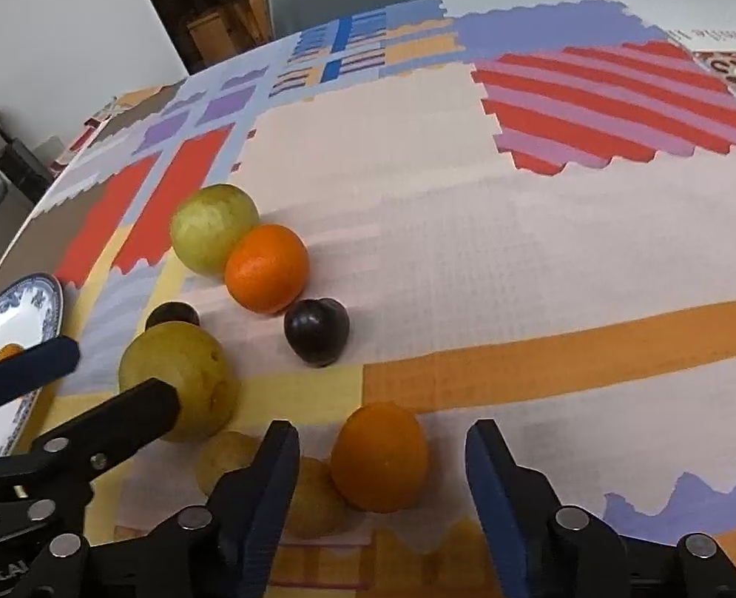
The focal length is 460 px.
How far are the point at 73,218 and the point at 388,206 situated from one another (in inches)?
14.08

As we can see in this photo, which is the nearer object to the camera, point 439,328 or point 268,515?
point 268,515

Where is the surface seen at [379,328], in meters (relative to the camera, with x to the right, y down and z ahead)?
(0.005, 0.012, 0.193)

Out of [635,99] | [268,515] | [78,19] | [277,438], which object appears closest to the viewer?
[268,515]

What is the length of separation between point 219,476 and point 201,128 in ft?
1.250

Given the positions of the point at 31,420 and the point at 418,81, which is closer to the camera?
the point at 31,420

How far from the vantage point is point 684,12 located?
33.9cm

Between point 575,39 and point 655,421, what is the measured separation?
0.350 meters

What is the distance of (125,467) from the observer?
18.5cm

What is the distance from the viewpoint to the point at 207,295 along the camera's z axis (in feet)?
0.794

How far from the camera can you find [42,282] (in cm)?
30.4

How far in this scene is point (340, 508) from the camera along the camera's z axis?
0.447 feet

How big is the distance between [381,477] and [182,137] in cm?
41.5

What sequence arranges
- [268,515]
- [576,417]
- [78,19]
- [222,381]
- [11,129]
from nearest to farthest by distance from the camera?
1. [268,515]
2. [576,417]
3. [222,381]
4. [78,19]
5. [11,129]

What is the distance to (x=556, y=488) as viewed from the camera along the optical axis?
13.0 centimetres

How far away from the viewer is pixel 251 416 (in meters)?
0.183

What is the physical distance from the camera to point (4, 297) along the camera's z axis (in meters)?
0.323

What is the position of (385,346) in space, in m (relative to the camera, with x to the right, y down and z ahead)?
(0.007, 0.020, 0.186)

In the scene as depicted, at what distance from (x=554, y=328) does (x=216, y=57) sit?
139.5cm

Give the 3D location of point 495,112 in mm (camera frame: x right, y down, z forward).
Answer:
(84, -125, 277)

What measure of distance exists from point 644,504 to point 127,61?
1.905 metres

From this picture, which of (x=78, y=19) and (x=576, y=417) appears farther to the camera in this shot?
(x=78, y=19)

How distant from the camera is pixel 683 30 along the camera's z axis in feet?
1.016
